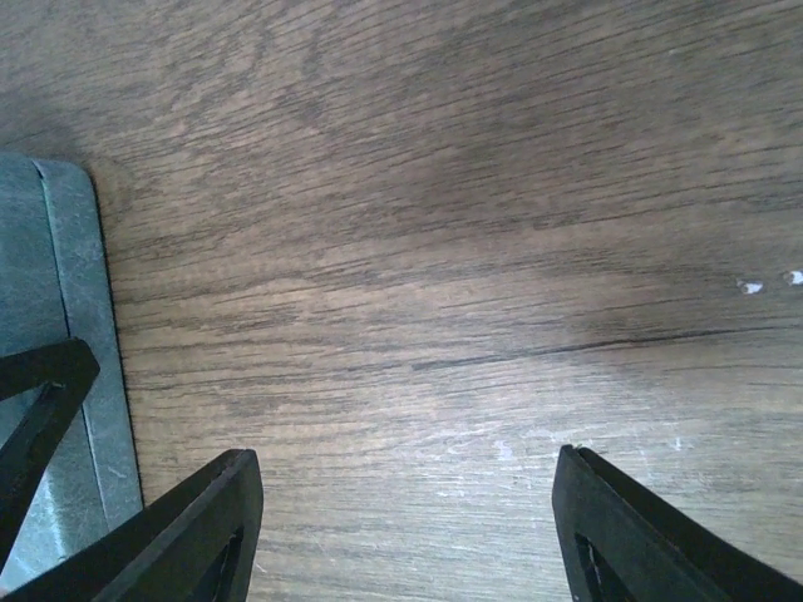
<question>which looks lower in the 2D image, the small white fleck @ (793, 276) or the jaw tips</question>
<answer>the jaw tips</answer>
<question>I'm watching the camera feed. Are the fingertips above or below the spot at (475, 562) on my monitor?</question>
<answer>above</answer>
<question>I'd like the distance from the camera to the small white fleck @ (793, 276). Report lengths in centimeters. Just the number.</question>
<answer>10.1</answer>
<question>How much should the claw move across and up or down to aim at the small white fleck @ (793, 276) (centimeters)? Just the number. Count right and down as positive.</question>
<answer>(8.1, -3.3)</answer>
